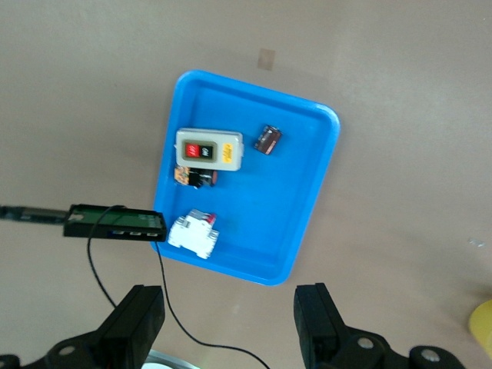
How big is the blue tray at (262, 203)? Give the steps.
Actual span ≈ 33.4 cm
Edges: (212, 270), (263, 87)
Span in the image = sqrt((263 - 212)^2 + (270 - 87)^2) = 190 px
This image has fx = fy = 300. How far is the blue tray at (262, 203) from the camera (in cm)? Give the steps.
Distance from the camera = focal length * actual span / span in the image = 300 * 33.4 / 190 = 52.7 cm
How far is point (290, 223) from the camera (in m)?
0.532
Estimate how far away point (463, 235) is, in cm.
51.3
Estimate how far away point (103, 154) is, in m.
0.534
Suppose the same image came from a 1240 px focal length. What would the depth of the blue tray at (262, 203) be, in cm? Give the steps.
Distance from the camera = focal length * actual span / span in the image = 1240 * 33.4 / 190 = 218.0 cm
